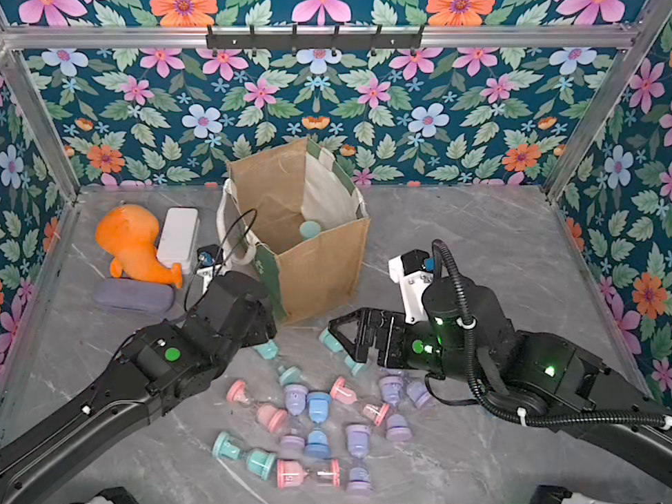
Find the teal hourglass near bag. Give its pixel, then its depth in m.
(289, 375), 0.894 m
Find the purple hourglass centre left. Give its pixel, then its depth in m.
(294, 395), 0.870 m
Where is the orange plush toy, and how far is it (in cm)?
(128, 233), 105.2 cm
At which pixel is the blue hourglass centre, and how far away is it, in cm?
(318, 402), 87.7 cm
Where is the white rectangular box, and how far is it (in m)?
(181, 227), 1.086 m
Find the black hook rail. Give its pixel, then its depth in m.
(379, 41), 0.934 m
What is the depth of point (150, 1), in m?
0.913
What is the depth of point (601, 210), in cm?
109.4
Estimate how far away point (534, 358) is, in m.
0.495
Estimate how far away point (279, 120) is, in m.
1.119
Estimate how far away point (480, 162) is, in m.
1.216
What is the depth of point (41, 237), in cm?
114.8
